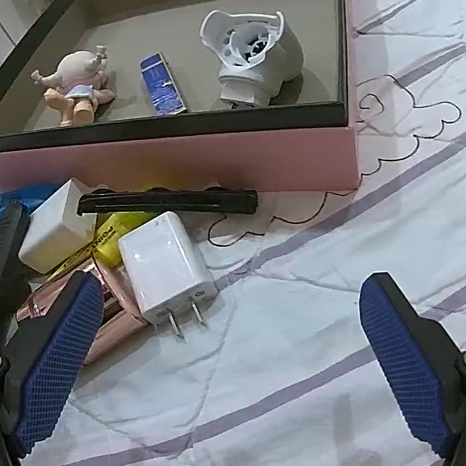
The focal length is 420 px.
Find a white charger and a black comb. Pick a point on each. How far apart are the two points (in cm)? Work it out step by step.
White charger: pixel (166, 266), depth: about 19.5 cm
Black comb: pixel (170, 202), depth: about 21.9 cm
Difference across the image: about 2.9 cm
Depth difference = 21.9 - 19.5 = 2.4 cm
Total distance = sqrt(difference across the image^2 + depth difference^2) = sqrt(2.9^2 + 2.4^2) = 3.8 cm
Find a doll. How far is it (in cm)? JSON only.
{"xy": [78, 93], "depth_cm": 28.5}
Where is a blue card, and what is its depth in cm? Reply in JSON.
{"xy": [163, 83], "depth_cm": 28.2}
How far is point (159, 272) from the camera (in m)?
0.194
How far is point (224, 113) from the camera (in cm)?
18.8
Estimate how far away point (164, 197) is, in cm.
22.0
